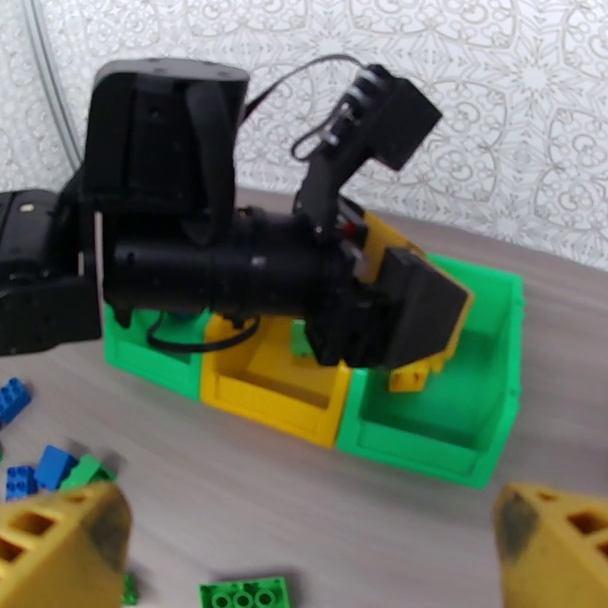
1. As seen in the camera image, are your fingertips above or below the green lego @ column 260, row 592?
above
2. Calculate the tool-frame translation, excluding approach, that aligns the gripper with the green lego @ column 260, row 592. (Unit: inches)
1.6 inches to the left, 8.0 inches down
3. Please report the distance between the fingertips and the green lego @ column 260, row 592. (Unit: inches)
8.5 inches
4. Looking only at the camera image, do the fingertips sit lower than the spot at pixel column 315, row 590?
no
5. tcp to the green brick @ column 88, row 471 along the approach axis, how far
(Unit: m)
0.141 metres
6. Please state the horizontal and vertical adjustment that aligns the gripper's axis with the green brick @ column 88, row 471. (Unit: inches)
7.7 inches to the left, 6.9 inches down
